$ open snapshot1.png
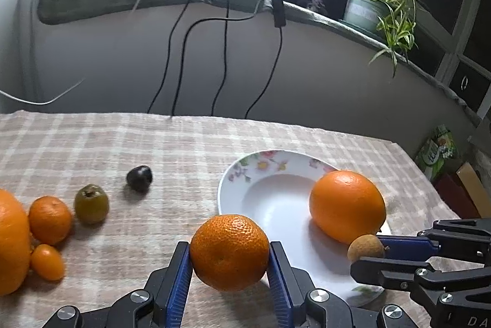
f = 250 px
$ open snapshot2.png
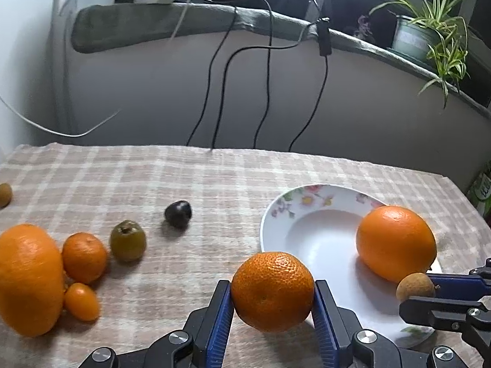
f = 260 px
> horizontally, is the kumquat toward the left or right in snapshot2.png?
left
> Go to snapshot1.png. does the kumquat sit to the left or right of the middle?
left
